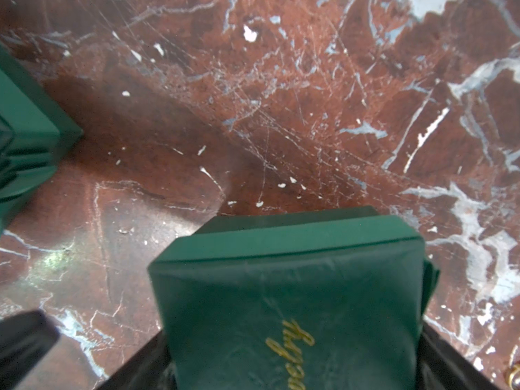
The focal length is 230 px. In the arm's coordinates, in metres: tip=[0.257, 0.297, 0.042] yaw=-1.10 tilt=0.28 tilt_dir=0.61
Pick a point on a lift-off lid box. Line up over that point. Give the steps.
Lift-off lid box: at (286, 291)
Spot straight below the gripper: (296, 324)
Offset right in the image ≈ -0.002 m
Offset up in the image ≈ 0.027 m
Image right, in the arm's axes = (cos(yaw), sin(yaw)) = (cos(-1.10), sin(-1.10)) = (0.454, -0.891)
Image up, in the arm's axes = (-sin(yaw), cos(yaw)) = (0.891, 0.454)
Move = offset right × image right + offset up × image up = -0.002 × (0.454, -0.891) + 0.027 × (0.891, 0.454) = (0.023, 0.014) m
Goal = tip + move = (0.257, 0.297) + (0.023, 0.014) = (0.280, 0.311) m
Length of the move = √(0.023² + 0.014²) = 0.027 m
Lined up to begin with (within 0.02 m)? 0.027 ≥ 0.02, so no
